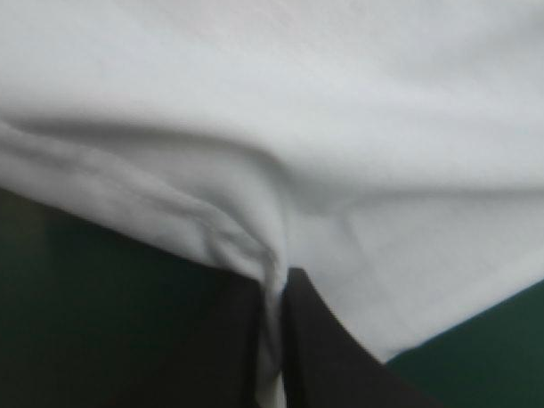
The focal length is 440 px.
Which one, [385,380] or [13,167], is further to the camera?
[13,167]

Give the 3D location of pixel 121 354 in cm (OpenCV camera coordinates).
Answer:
(-3.9, 3.9, 11.6)

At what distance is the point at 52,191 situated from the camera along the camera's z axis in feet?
0.33

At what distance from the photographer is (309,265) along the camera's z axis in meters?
0.12

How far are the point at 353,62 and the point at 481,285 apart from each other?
7.4 cm

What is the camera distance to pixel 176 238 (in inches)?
4.19

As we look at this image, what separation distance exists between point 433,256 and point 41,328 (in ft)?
0.34

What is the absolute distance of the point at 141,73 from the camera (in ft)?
0.31

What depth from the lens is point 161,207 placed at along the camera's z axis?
0.342ft

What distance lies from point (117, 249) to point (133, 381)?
0.124 feet

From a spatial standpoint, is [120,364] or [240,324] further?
[120,364]

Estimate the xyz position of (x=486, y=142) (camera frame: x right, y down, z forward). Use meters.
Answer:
(0.056, -0.016, 0.116)

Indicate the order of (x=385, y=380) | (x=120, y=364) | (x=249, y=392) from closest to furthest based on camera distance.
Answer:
(x=385, y=380)
(x=249, y=392)
(x=120, y=364)

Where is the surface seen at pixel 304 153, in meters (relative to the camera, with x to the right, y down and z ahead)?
(0.008, -0.012, 0.103)

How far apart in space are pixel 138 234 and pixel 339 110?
0.06 meters

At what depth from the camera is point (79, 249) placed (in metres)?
0.10

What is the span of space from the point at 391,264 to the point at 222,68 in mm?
70

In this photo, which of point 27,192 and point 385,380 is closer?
point 385,380

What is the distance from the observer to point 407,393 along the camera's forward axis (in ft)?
0.22

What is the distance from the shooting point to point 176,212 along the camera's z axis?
0.346ft

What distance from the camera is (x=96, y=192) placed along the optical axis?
100mm

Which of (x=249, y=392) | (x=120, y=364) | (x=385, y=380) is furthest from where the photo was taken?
(x=120, y=364)

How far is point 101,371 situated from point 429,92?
111 mm
